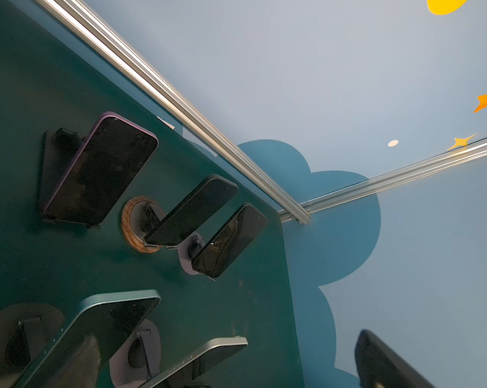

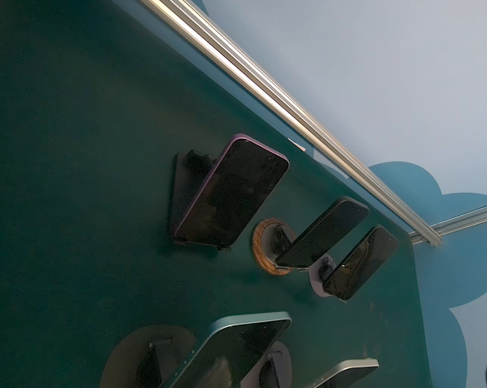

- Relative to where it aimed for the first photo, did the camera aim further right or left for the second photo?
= left
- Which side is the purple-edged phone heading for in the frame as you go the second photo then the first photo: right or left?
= left
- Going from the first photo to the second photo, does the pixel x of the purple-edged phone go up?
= yes
